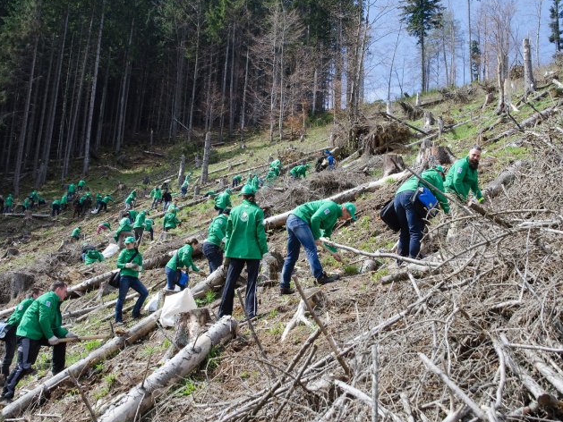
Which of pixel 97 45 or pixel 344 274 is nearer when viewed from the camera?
pixel 344 274

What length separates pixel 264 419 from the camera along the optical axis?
330 centimetres

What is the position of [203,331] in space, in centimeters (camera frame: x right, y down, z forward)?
(-86, 133, 519)

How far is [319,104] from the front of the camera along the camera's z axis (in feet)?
143

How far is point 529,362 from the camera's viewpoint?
2.74m

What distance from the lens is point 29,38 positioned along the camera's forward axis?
32.2m

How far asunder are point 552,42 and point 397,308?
1825 inches

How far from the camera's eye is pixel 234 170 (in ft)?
90.2

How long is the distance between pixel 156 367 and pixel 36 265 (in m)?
9.58

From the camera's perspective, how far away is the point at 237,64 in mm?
45318

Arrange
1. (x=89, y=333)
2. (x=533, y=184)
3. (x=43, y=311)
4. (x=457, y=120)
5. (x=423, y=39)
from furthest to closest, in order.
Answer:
(x=423, y=39) → (x=457, y=120) → (x=89, y=333) → (x=43, y=311) → (x=533, y=184)

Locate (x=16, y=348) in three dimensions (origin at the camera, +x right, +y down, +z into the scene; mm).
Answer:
(-4373, 2271, 7886)

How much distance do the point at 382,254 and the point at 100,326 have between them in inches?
255

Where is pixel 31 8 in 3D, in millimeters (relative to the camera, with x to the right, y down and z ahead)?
(-16739, -13616, 31894)

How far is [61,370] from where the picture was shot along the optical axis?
6.64 meters

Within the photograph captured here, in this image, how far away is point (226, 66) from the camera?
42791 millimetres

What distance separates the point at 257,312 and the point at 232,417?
2.77 metres

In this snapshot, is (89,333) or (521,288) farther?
(89,333)

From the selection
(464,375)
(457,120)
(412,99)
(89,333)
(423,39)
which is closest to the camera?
(464,375)

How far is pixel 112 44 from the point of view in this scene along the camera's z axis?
3941 centimetres

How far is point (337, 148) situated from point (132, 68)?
31647 millimetres

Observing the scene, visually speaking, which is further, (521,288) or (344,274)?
(344,274)

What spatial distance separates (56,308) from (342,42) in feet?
98.7
